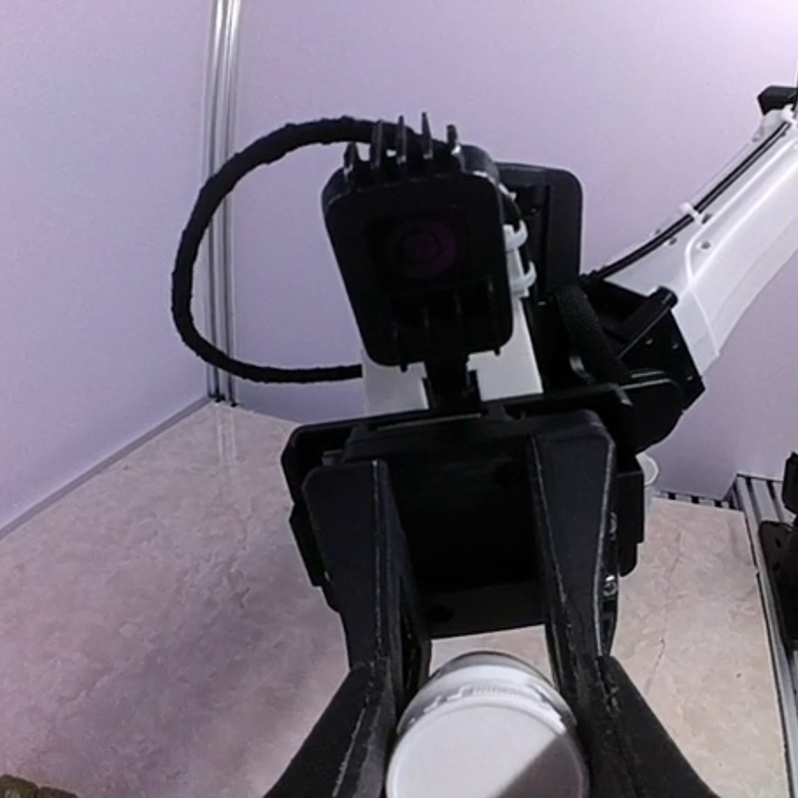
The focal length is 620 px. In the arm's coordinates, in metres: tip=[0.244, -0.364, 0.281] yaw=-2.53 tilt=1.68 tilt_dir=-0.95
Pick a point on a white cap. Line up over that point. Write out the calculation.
White cap: pixel (484, 732)
Spot straight below the gripper: (484, 684)
Error right in the image: about -0.001 m
Error up in the image: about -0.017 m
Image right, in the arm's axes = (cos(yaw), sin(yaw)) = (cos(-2.53), sin(-2.53)) = (-0.819, -0.574)
Image up, in the arm's axes = (-sin(yaw), cos(yaw)) = (0.574, -0.819)
Move = error right * image right + error up * image up = -0.001 * (-0.819, -0.574) + (-0.017) * (0.574, -0.819) = (-0.009, 0.014) m
Goal = tip + move = (0.244, -0.364) + (-0.009, 0.014) = (0.235, -0.350) m
Distance to move = sqrt((-0.009)^2 + 0.014^2) = 0.017 m
Lined up already (within 0.02 m)? 0.017 < 0.02, so yes
